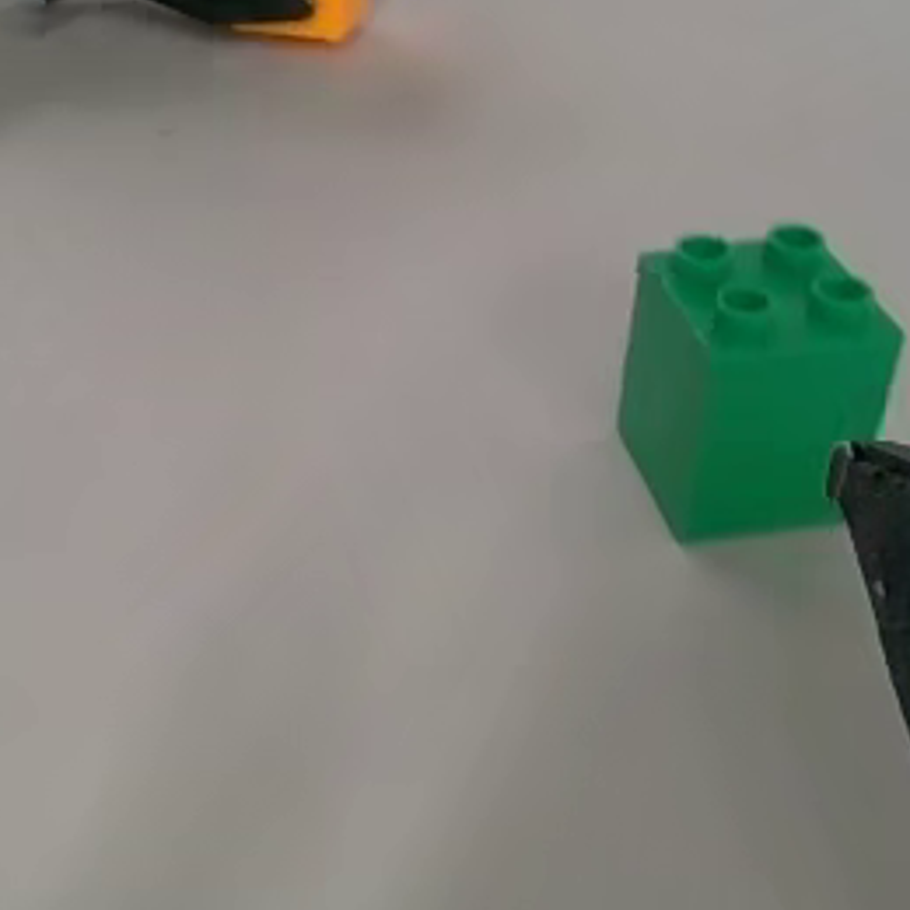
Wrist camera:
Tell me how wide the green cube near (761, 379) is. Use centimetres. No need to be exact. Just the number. 5
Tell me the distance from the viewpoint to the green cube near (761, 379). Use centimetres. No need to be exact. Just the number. 22
